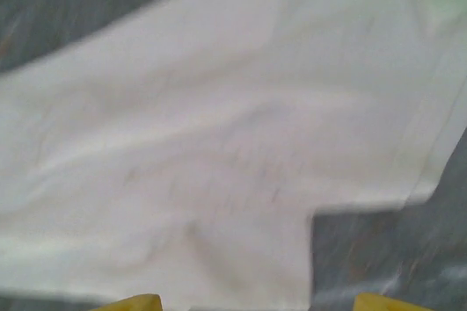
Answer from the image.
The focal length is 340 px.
**Question:** From the wrist camera view, how far is the white cloth at column 163, row 156 from the fingertips?
**Answer:** I estimate 22.5 cm.

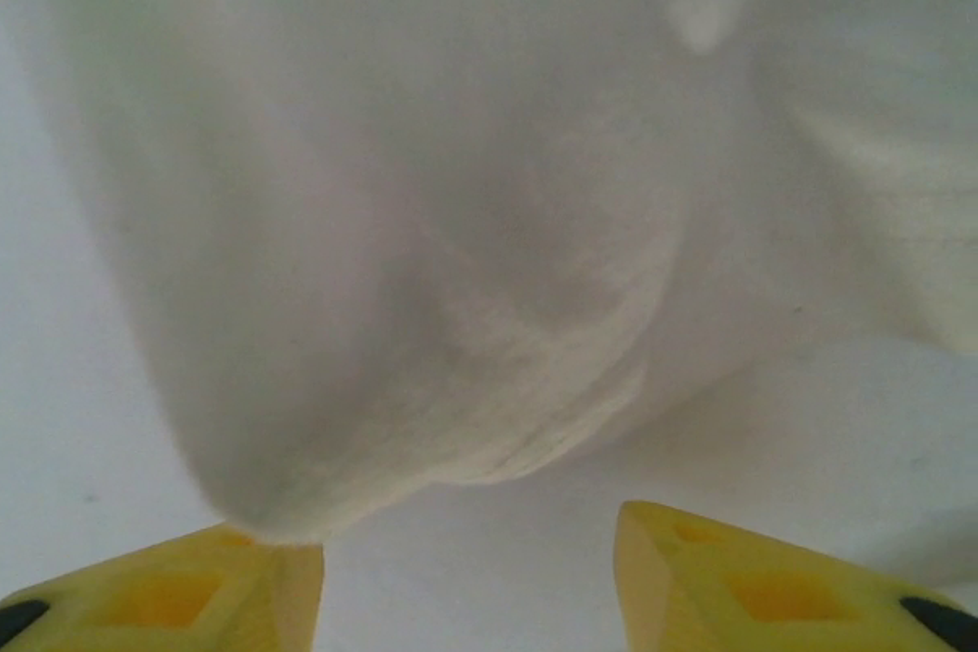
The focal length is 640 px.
**Question:** From the wrist camera view, how far is the white fabric at column 677, row 185 from the fingertips?
**Answer:** I estimate 5.7 cm.

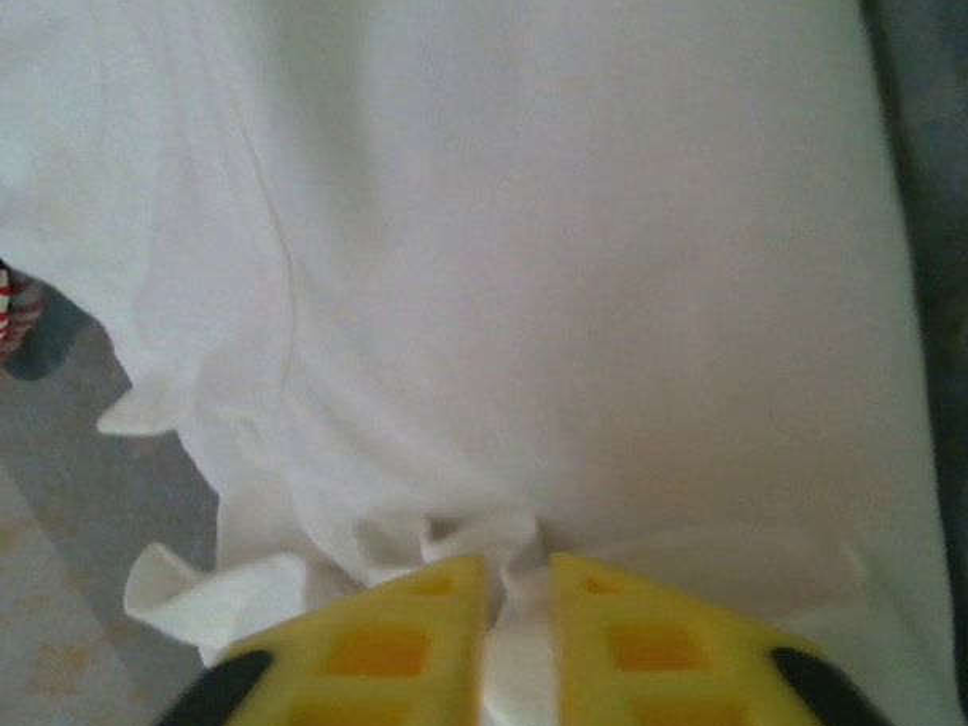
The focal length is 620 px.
**Question:** From the wrist camera view, how far is the white fabric at column 448, row 245 from the fingertips?
**Answer:** I estimate 5.5 cm.

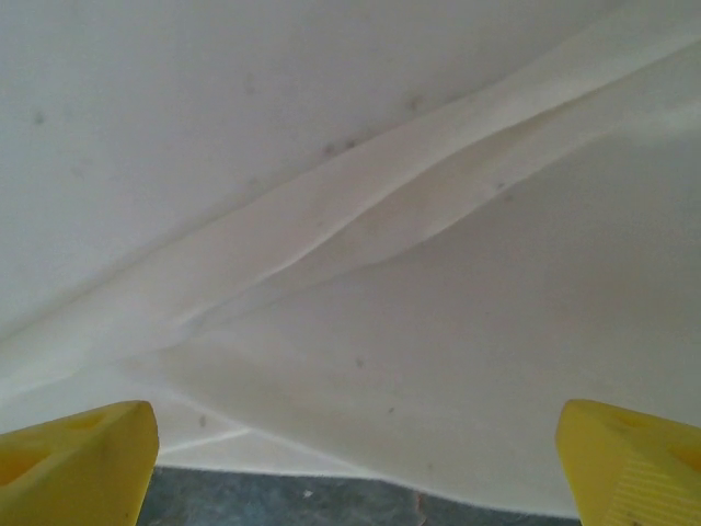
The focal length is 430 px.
**Question:** From the wrist camera view, how far is the white fabric at column 398, row 312 from the fingertips?
**Answer:** I estimate 4.5 cm.

